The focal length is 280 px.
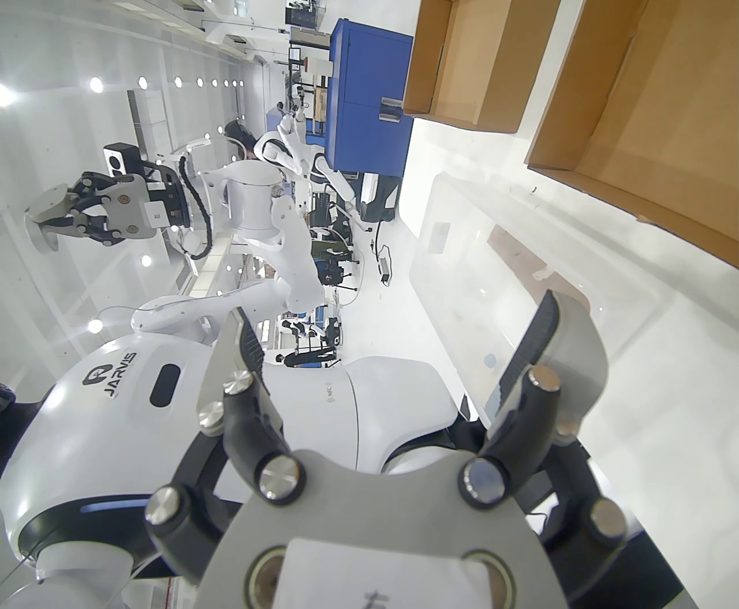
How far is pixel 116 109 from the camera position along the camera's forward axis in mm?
3291

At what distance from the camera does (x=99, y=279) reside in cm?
326.9

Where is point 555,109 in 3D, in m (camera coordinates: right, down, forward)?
(0.166, -0.168, 0.251)

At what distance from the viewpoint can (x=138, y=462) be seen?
27.3cm

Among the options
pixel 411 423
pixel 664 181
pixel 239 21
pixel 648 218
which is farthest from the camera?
pixel 239 21

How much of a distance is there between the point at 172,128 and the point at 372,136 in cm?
514.8

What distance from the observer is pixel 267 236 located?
42.9 cm

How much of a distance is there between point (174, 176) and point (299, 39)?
480.7cm

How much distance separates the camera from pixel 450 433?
0.49 meters

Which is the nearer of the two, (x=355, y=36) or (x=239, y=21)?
(x=355, y=36)

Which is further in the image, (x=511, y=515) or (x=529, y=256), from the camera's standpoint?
(x=529, y=256)

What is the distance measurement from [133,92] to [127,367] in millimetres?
5338

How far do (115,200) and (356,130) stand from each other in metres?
1.25

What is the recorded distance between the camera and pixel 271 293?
54.2 centimetres

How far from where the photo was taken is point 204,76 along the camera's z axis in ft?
17.12

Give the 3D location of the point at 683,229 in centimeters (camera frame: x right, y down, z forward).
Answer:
(21.1, -4.1, 17.9)

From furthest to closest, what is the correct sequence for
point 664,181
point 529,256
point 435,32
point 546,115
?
point 435,32
point 529,256
point 546,115
point 664,181

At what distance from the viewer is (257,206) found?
1.290 feet

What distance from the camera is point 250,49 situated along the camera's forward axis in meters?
5.53

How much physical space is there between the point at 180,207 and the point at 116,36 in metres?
5.25

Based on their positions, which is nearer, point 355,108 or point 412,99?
point 412,99

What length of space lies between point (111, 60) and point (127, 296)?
3.10 metres

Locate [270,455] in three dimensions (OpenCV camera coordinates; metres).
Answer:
(-0.026, 0.040, 0.064)
